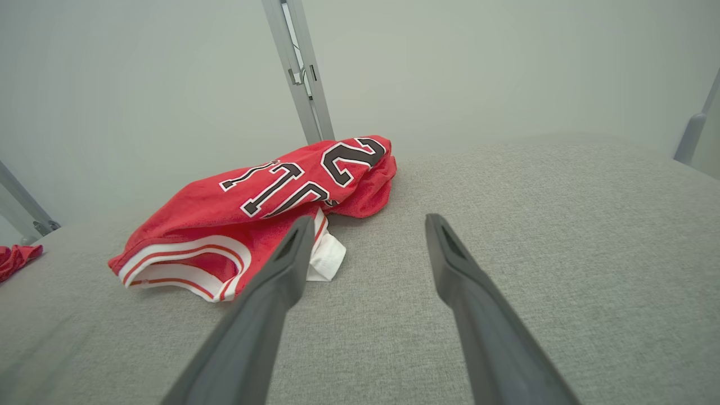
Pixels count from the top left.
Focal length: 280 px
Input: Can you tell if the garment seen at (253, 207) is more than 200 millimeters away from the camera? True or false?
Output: true
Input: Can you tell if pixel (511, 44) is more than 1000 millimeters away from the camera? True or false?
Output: false
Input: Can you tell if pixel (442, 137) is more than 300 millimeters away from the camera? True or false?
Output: true
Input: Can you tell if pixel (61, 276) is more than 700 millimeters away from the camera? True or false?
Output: false
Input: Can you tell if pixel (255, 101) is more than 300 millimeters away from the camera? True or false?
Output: true
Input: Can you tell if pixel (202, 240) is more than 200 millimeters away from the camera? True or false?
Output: true
